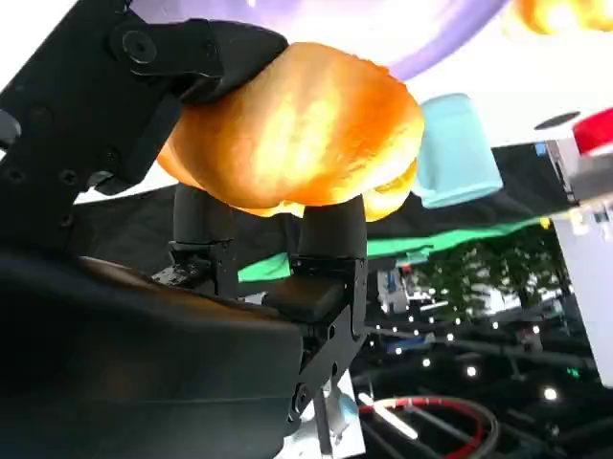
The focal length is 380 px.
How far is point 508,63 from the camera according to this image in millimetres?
313

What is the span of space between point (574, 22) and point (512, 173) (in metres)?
0.75

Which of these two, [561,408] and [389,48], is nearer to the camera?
[389,48]

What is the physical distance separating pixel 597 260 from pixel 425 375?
3175 millimetres

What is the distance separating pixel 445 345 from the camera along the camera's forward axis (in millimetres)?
4716

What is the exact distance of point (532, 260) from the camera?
3.77m

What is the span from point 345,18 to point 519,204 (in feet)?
2.76

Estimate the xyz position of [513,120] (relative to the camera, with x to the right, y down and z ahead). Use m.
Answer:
(0.261, -0.142, 0.470)

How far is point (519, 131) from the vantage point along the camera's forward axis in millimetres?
524

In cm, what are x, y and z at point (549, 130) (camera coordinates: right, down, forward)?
(35.9, -15.2, 55.1)

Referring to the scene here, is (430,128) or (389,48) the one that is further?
(430,128)

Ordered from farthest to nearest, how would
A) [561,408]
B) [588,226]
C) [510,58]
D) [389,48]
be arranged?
[561,408]
[588,226]
[510,58]
[389,48]

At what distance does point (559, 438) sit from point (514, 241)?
88.27 inches

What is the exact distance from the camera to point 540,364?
14.117 feet

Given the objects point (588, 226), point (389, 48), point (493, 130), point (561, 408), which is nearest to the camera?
point (389, 48)

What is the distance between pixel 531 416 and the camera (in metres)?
4.25

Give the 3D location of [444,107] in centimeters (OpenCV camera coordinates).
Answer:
(12.9, -11.8, 35.0)

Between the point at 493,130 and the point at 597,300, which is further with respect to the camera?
the point at 597,300

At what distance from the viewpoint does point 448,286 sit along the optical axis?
4176 mm

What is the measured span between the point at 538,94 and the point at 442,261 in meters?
3.95

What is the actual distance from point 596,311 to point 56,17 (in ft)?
8.76

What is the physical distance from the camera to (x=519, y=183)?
885 mm

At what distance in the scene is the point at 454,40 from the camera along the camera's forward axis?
22.2 cm
